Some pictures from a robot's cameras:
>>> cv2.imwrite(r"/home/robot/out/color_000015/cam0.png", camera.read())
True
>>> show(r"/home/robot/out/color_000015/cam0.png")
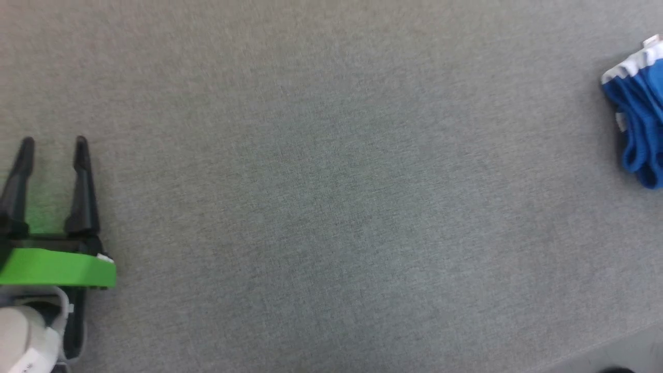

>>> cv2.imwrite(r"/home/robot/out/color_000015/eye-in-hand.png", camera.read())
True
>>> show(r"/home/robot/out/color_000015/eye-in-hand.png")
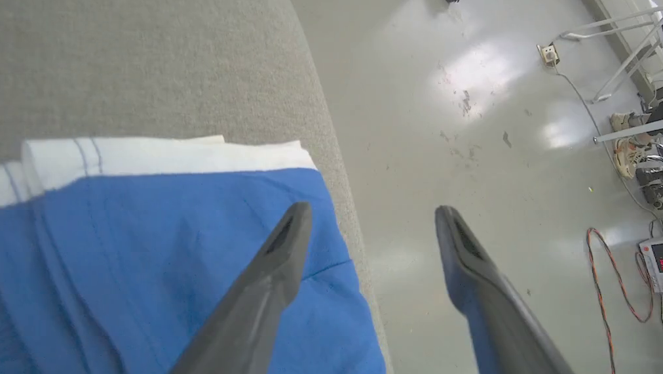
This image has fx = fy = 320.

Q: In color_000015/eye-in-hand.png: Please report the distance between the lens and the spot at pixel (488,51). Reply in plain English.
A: From the look of it, the spot at pixel (488,51) is 1.43 metres from the camera.
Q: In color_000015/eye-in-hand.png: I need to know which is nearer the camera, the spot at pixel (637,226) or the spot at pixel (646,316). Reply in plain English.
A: Of the two, the spot at pixel (637,226) and the spot at pixel (646,316), the one nearest the camera is the spot at pixel (646,316).
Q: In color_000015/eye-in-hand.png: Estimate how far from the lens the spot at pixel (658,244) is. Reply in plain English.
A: The spot at pixel (658,244) has a depth from the camera of 1.57 metres.
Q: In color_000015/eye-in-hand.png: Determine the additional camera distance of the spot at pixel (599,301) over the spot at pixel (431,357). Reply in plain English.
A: Depth-wise, the spot at pixel (599,301) exceeds the spot at pixel (431,357) by 0.50 metres.
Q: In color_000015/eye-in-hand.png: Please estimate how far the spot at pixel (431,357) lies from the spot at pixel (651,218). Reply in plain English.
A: The vector from the spot at pixel (431,357) to the spot at pixel (651,218) has a length of 2.10 metres.
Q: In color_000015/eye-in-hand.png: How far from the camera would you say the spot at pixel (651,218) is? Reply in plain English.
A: Seen from the camera, the spot at pixel (651,218) lies at a depth of 1.83 metres.
